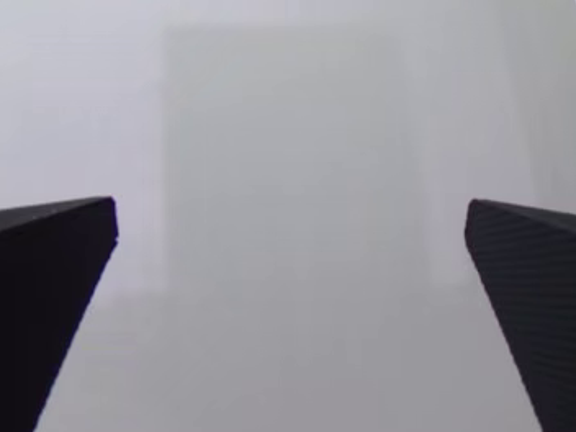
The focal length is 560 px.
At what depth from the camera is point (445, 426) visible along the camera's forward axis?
0.530 m

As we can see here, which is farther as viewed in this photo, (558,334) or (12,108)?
(12,108)

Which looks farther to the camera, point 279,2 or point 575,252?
point 279,2

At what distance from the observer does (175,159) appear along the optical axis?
21.11 inches

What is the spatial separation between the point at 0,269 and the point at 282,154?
1.596ft

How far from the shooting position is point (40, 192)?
0.510 metres

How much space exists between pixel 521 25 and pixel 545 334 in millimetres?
644

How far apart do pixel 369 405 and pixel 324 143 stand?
10.46 inches

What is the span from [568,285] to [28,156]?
534 millimetres

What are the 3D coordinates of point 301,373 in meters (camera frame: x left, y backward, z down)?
(-0.012, -0.517, 0.151)

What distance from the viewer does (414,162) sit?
22.55 inches

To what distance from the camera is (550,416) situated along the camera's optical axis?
0.082 meters

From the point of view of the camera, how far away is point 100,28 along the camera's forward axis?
547mm

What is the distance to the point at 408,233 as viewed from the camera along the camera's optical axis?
1.834ft

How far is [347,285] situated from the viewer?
0.539 meters

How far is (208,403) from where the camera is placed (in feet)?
1.642

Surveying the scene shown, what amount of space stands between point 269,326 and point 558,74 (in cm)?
45.2

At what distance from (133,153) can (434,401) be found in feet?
1.260

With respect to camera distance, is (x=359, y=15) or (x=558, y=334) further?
(x=359, y=15)

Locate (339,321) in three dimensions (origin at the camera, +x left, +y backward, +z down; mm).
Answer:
(-48, -532, 102)

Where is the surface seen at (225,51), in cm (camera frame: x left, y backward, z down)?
(6.6, -56.2, -16.9)
